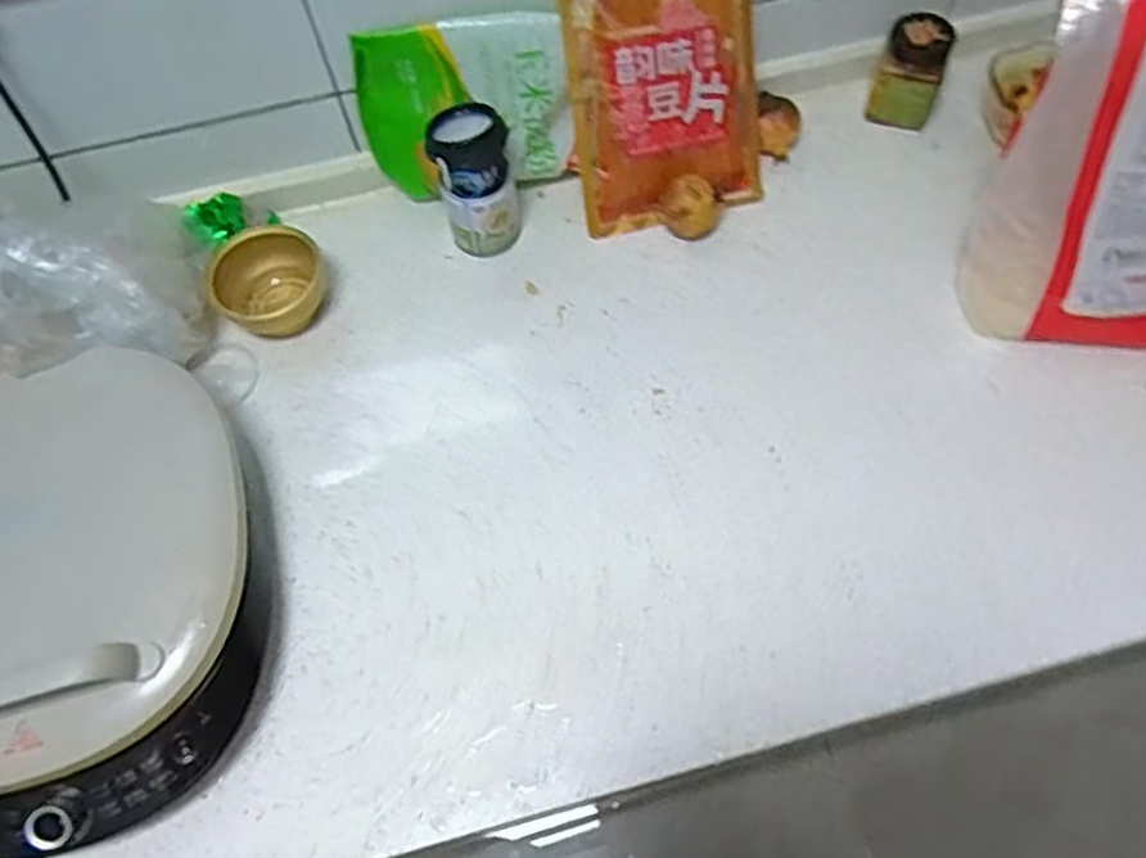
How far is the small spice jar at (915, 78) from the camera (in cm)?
82.2
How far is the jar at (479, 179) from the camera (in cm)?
75.8
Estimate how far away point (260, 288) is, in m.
0.745
